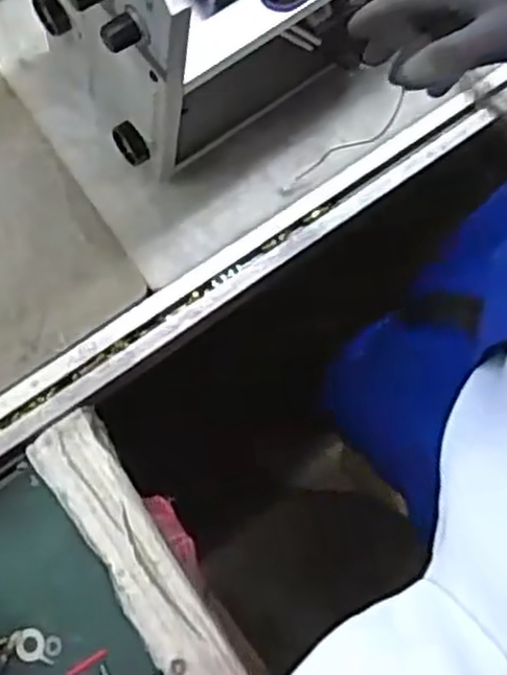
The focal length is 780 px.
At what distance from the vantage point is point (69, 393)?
640 mm

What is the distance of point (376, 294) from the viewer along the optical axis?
964 millimetres

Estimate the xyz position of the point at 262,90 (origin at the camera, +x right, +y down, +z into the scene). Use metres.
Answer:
(0.009, -0.226, 0.698)

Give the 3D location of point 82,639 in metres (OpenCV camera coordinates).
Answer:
(-0.124, 0.207, 0.588)

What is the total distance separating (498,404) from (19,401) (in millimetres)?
402

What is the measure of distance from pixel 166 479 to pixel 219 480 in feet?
0.23

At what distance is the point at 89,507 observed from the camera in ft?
1.97

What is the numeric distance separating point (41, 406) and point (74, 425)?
4.6 centimetres

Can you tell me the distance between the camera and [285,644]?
104.9cm

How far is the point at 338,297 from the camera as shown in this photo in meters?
0.96

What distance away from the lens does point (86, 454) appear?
0.60 meters

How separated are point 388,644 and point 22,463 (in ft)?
1.30

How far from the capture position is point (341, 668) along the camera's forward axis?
0.28 m

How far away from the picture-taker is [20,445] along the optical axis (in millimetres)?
625

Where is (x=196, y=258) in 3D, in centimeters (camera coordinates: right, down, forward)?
(-5.1, -7.0, 68.0)

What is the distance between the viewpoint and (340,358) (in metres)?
0.97
